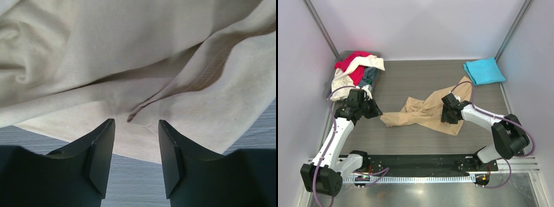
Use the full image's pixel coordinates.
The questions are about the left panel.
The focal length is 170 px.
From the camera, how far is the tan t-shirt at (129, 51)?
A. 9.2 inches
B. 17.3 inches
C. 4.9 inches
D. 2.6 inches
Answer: C
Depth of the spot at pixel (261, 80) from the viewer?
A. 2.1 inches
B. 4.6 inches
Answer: B
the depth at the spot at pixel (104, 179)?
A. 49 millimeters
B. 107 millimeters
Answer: B
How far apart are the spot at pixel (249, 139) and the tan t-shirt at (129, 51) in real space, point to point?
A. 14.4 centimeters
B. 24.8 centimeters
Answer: A
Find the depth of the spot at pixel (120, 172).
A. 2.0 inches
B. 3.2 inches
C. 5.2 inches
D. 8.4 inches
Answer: D
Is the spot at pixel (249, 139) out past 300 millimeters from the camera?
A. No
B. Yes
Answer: A
